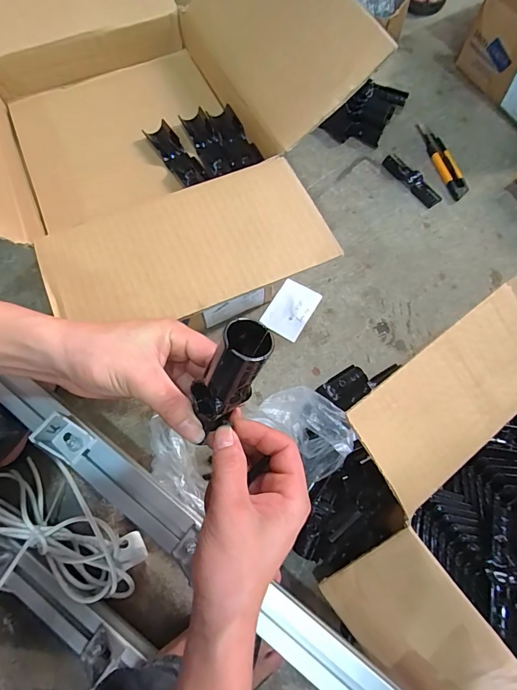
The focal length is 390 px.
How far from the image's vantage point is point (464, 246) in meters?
0.680

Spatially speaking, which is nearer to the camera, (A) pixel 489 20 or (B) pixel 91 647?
(B) pixel 91 647

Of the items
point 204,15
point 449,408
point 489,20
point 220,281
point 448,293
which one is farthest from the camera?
point 489,20

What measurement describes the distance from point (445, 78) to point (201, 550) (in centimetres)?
100.2

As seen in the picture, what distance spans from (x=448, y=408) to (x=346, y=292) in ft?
0.957

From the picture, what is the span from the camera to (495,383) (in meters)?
0.431

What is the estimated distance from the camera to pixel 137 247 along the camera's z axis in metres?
0.356

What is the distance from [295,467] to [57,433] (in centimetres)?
28.2

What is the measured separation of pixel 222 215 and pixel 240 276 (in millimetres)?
68

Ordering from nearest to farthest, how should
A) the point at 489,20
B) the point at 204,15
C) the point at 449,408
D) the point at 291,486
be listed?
the point at 291,486 < the point at 449,408 < the point at 204,15 < the point at 489,20

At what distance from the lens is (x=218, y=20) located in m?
0.516

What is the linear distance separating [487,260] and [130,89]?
2.067 feet

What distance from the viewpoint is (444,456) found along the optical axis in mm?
404

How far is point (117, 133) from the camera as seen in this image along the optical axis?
0.509 meters

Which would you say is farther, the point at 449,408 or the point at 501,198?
the point at 501,198

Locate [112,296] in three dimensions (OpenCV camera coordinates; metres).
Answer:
(-0.129, -0.043, 0.341)

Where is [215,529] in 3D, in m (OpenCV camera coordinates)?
(-0.027, 0.115, 0.243)

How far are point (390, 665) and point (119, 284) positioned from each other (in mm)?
478

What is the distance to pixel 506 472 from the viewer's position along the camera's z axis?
476 millimetres

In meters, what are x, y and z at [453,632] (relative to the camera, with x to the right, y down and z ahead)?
(0.192, 0.283, 0.381)

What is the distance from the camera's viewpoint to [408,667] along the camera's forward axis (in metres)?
0.401

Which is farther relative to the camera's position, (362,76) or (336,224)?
(336,224)

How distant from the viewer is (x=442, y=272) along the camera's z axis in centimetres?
66.5
